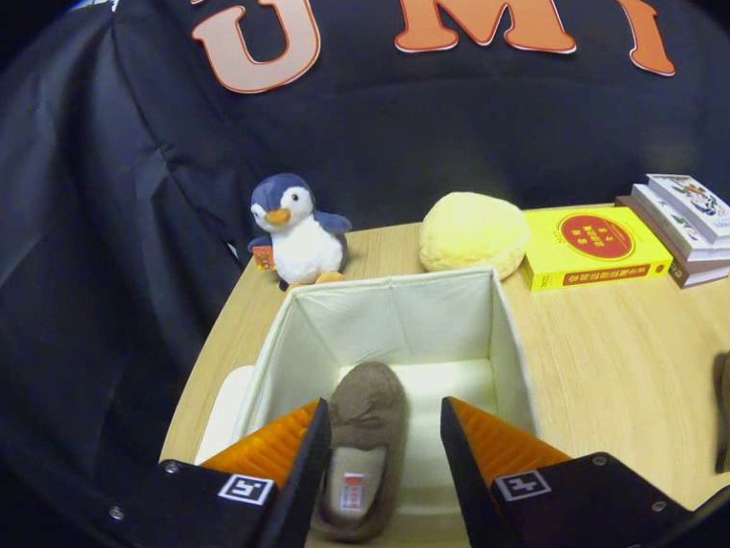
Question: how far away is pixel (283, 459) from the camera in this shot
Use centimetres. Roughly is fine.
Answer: Around 9 cm.

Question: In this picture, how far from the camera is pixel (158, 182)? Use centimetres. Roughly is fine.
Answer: I'd say 71 cm.

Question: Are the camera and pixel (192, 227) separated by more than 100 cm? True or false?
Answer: False.

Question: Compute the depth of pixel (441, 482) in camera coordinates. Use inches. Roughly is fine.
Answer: It's about 9 in away.

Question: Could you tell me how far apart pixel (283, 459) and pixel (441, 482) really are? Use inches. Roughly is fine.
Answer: Around 9 in, point to point.

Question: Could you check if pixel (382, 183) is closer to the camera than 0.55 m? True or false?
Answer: False.

